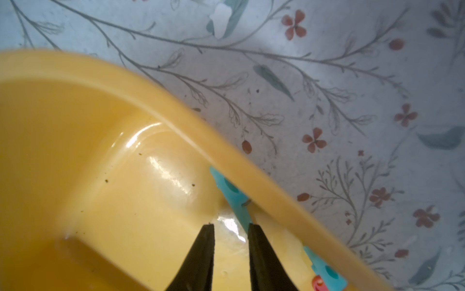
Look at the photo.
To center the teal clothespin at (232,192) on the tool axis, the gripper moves 0.1 cm to the right and 2.2 cm up.
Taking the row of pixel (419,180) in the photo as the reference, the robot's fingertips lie below it.
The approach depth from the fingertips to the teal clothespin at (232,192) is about 0.9 cm.
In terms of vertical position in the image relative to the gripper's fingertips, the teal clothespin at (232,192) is further up.
